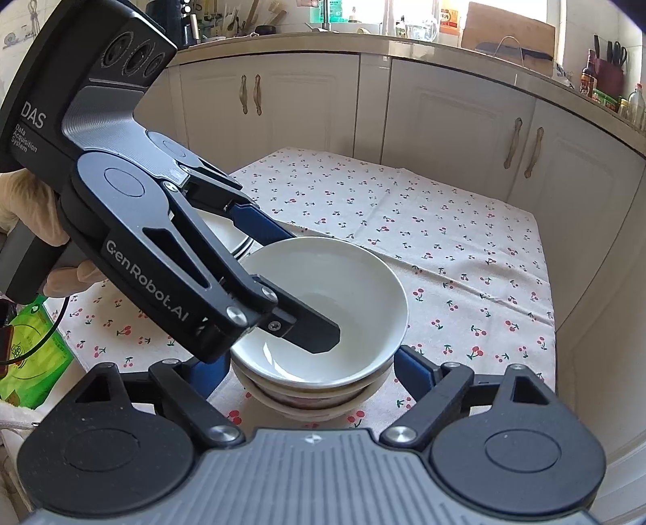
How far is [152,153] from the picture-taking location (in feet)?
0.406

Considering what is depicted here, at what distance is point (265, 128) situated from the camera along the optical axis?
35.52 inches

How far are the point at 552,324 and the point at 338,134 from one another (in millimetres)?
742

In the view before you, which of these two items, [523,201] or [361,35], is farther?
[523,201]

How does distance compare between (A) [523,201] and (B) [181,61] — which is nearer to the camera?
(A) [523,201]

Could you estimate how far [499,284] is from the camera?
0.307 meters

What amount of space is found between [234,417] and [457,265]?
28.9 cm

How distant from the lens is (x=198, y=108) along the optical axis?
0.969 m

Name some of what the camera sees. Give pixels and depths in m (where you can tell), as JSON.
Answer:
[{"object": "white bowl", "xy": [355, 290], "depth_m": 0.185}, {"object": "green bag", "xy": [44, 363]}, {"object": "cherry-print tablecloth", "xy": [444, 225], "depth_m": 0.402}]

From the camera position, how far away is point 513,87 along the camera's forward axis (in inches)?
18.86

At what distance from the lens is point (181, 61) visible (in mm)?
830

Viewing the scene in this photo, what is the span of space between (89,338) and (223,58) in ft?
3.176

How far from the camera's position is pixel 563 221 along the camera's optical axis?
589 mm

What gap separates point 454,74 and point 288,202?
538 millimetres

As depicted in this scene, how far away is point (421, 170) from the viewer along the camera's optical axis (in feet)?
2.449

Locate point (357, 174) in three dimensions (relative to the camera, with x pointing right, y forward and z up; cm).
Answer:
(8.2, 52.8, 18.9)

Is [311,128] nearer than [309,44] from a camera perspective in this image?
No

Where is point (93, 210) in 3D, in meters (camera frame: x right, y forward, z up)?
(-0.062, 0.067, 0.019)
